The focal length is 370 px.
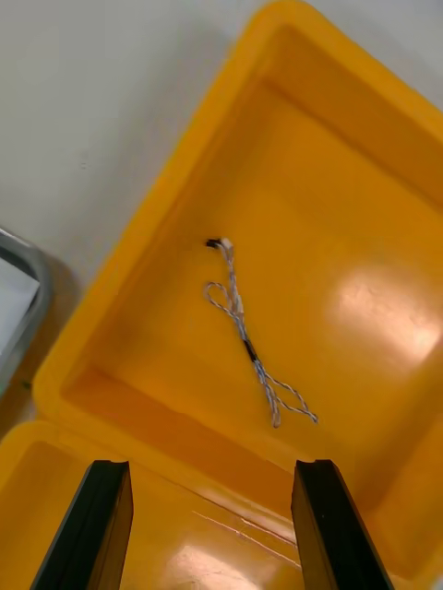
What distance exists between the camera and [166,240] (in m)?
0.291

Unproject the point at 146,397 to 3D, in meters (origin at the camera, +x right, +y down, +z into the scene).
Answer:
(-0.057, 0.087, 0.306)

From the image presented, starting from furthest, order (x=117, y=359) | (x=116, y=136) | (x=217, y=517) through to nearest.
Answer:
(x=117, y=359) → (x=116, y=136) → (x=217, y=517)

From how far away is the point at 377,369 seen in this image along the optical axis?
324mm

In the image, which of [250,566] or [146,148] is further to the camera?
[250,566]

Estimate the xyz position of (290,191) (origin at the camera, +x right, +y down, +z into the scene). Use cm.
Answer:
(6.2, -8.4, 29.6)

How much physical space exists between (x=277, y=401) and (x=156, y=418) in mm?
106

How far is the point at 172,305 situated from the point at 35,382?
0.377ft

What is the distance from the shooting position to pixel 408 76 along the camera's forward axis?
0.963 feet

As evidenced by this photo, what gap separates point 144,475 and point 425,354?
0.261m

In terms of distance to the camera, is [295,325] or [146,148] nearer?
[146,148]

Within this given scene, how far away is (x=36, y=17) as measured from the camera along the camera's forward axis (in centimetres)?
26.4

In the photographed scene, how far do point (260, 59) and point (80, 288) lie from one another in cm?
20.7

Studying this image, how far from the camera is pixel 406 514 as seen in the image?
31.7 centimetres

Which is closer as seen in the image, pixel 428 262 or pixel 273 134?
pixel 273 134

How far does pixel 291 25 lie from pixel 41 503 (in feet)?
1.341

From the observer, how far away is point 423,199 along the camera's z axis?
308 mm

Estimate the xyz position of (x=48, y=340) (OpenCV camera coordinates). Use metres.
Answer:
(-0.135, 0.037, 0.296)

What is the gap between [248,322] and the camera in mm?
306

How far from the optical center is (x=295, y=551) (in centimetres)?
26.8

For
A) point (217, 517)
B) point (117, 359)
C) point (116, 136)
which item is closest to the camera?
point (217, 517)

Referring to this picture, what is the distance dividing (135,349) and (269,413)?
0.130 m

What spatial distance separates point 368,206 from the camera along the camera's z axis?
11.98 inches
